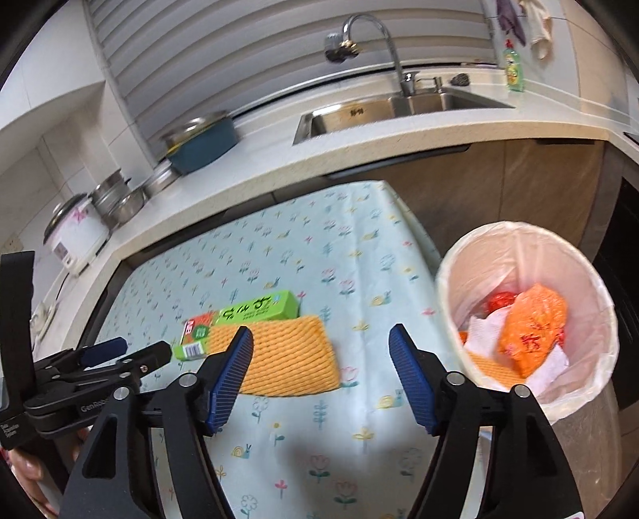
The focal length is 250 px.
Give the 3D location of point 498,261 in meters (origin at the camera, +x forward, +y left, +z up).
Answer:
(0.294, -0.258, 0.010)

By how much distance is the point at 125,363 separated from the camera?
0.114m

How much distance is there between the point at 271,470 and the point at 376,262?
0.768 feet

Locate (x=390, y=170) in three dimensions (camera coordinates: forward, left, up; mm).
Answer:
(426, -129, 183)

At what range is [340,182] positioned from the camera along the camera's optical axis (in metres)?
0.438

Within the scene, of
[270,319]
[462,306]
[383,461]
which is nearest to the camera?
[383,461]

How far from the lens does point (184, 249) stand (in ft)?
1.580

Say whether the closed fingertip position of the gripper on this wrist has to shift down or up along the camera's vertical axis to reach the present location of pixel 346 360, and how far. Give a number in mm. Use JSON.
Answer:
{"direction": "down", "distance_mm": 43}

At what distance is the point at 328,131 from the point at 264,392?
0.850 meters

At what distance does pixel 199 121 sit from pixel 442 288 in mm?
957

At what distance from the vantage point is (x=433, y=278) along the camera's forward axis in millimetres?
245

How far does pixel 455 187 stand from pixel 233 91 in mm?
899

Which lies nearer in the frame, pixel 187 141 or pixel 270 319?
pixel 270 319

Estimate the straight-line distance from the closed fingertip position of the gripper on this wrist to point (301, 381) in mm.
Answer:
80

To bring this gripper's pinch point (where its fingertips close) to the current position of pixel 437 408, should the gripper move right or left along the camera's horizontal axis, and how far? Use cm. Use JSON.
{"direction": "right", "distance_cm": 3.6}

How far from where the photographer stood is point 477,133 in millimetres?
350

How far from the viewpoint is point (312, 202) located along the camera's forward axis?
1.372ft

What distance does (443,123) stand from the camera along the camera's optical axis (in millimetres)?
359

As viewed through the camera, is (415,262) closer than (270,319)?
No

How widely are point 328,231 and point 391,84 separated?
802mm

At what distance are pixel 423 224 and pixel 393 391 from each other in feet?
1.442

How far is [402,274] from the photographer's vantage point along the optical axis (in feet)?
0.805

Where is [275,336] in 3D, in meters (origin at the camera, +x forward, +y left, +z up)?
(0.195, 0.037, -0.056)

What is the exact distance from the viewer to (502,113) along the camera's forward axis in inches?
13.87

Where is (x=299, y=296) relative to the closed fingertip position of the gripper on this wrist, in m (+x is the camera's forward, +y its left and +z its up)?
(0.145, 0.025, 0.005)

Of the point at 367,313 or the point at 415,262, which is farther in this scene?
the point at 415,262

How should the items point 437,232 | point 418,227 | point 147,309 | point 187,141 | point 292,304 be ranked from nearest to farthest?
point 292,304 → point 147,309 → point 418,227 → point 437,232 → point 187,141
